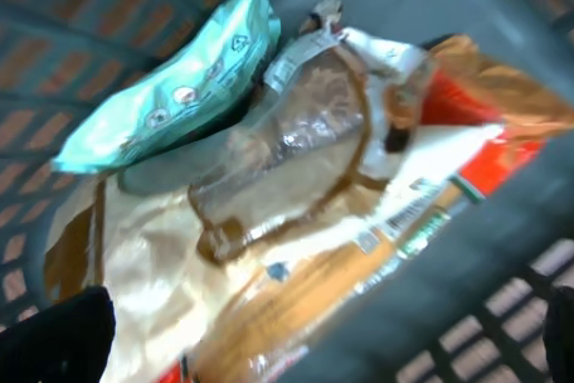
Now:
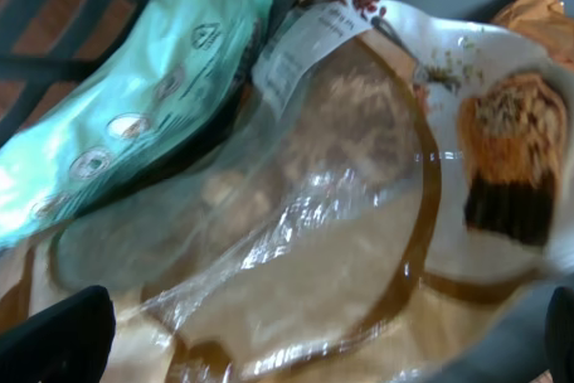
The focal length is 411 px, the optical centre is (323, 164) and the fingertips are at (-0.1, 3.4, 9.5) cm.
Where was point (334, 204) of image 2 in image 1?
[309, 140]
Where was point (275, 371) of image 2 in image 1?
[268, 231]
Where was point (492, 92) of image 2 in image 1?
[406, 82]
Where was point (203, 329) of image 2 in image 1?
[224, 216]
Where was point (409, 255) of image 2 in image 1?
[351, 166]
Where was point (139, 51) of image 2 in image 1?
[200, 46]
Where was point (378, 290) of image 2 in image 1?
[331, 184]
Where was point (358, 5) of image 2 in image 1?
[333, 31]
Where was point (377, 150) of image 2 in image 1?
[336, 110]
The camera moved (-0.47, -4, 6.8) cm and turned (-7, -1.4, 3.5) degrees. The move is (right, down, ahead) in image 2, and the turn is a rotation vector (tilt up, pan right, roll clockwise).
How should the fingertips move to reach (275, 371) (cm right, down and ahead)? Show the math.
In image 1: (268, 231)
Lens distortion: small
Without the rotation = (268, 231) rotated by (7, 1.4, -3.5) degrees = (281, 183)
Disparity in y = 183 − 371 = -188 px
Pixels from centre = 183 − 164 = 19 px
Depth = (focal length × move down − pixels from centre × move ahead) ÷ disparity = (411 × (-4) − 19 × 6.8) ÷ (-188) = (-1644 − 129.2) ÷ (-188) = -1773.2 ÷ (-188) = 9.4 cm
Right of the camera = (x − centre x) × depth ÷ focal length = (275 − 323) × 9.4 ÷ 411 = -1.1 cm
Down from the camera = (y − centre y) × depth ÷ focal length = (371 − 164) × 9.4 ÷ 411 = 4.7 cm
Offset = (right, down, depth) − fingertips = (-1.1, 4.7, 9.4) − (-0.1, 3.4, 9.5) = (-1.0, 1.3, -0.1) cm
Between the fingers? maybe
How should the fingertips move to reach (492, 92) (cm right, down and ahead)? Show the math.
In image 1: (406, 82)
Lens distortion: small
Without the rotation = (406, 82) rotated by (7, 1.4, -3.5) degrees = (413, 22)
Disparity in x = 413 − 492 = -79 px
Pixels from centre = 413 − 323 = 90 px
Depth = (focal length × move right − pixels from centre × move ahead) ÷ disparity = (411 × (-0.47) − 90 × 6.8) ÷ (-79) = (-193.17 − 612) ÷ (-79) = -805.17 ÷ (-79) = 10.2 cm
Right of the camera = (x − centre x) × depth ÷ focal length = (492 − 323) × 10.2 ÷ 411 = 4.2 cm
Down from the camera = (y − centre y) × depth ÷ focal length = (92 − 164) × 10.2 ÷ 411 = -1.8 cm
Offset = (right, down, depth) − fingertips = (4.2, -1.8, 10.2) − (-0.1, 3.4, 9.5) = (4.3, -5.2, 0.7) cm
Between the fingers? no
